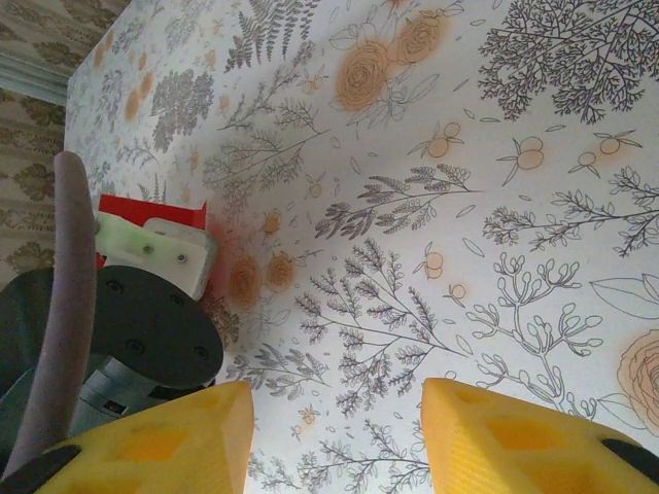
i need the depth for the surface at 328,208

26.2 centimetres

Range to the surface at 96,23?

59.3 centimetres

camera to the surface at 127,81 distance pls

51.3 centimetres

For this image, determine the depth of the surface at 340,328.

24.8 centimetres

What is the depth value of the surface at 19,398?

10.7 centimetres

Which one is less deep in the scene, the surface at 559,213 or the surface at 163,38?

The surface at 559,213

